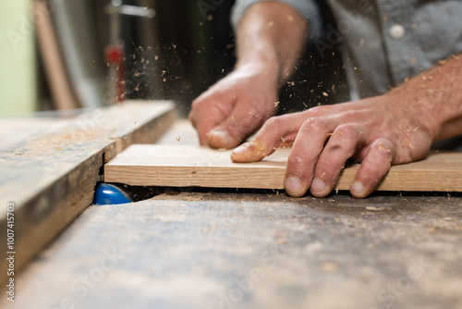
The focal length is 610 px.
Input: Looking at this photo, what's the depth of the blue plastic part (cm)? Round it. Tell me briefly.
Output: 55 cm from the camera.
